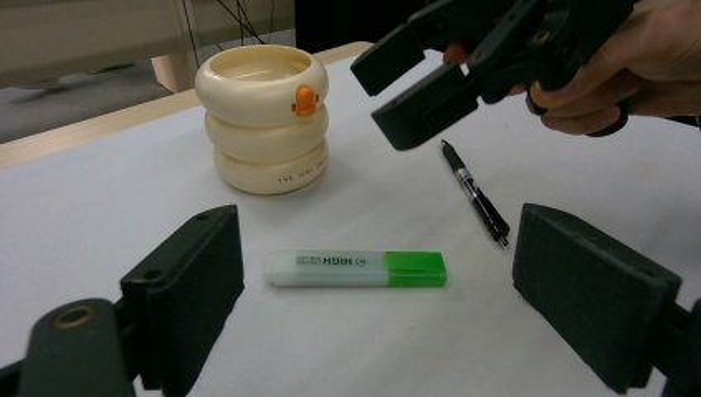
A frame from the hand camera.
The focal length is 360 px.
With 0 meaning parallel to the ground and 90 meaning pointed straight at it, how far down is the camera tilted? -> 40°
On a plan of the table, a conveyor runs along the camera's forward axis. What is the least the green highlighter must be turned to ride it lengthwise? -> 88°
